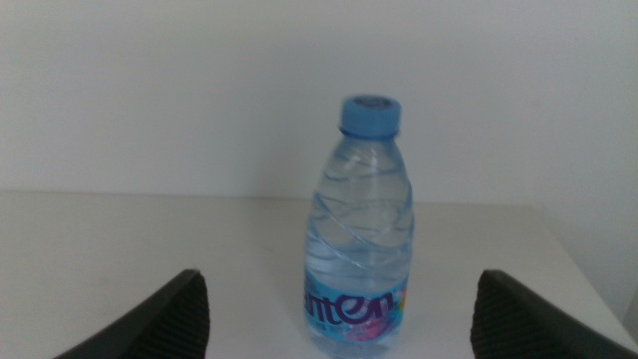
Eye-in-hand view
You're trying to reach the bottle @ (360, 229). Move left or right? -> It's right for the bottle @ (360, 229).
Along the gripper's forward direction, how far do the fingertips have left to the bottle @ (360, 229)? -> Estimated 12.2 cm.
